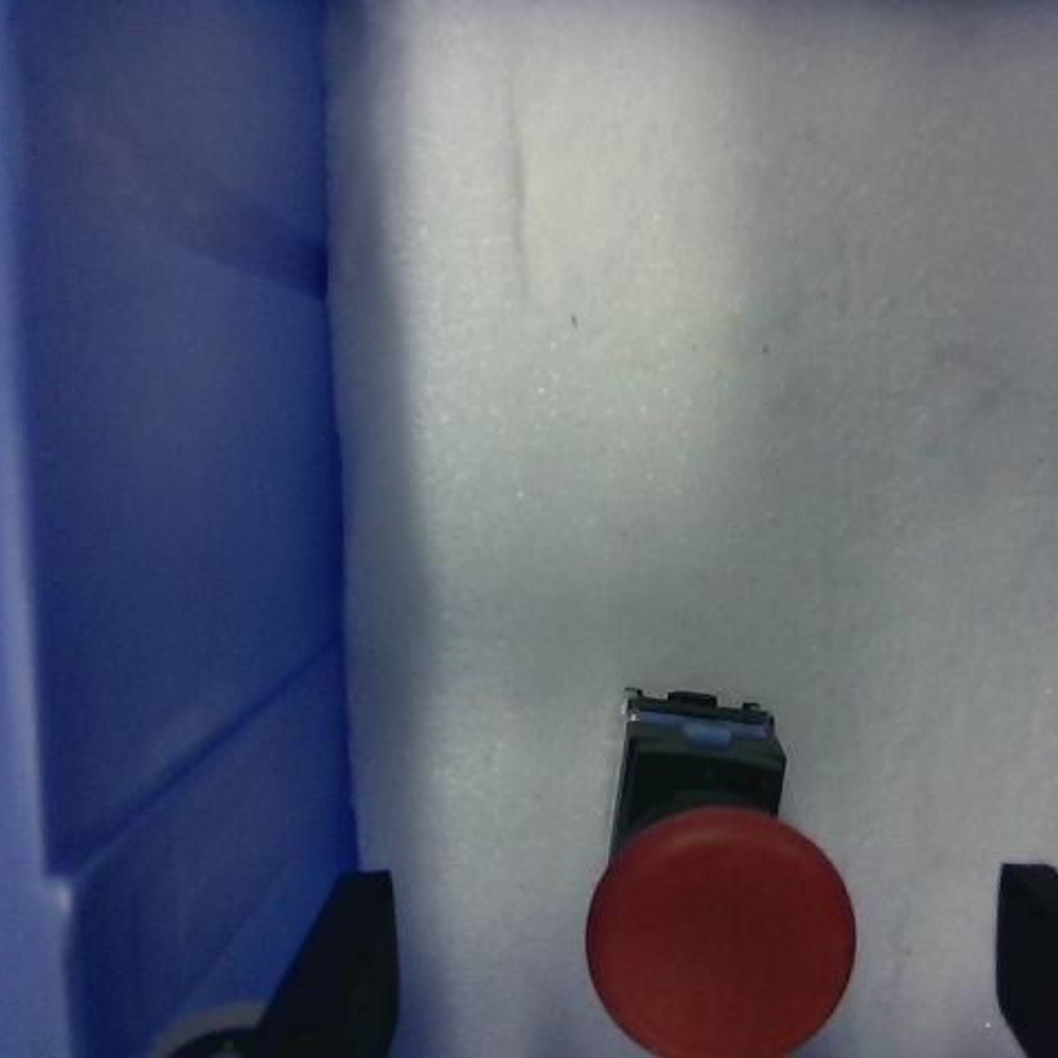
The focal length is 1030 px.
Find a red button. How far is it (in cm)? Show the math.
Location: (719, 942)
Edges: (587, 933), (854, 933)
Apparent span = 854 - 587 = 267 px
Physical span ~ 4.3 cm
Distance from the camera = focal length * physical span / apparent span = 1030 * 4.3 / 267 = 16.6 cm
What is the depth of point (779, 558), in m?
0.235
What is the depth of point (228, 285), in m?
0.178
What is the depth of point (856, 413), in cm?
23.2
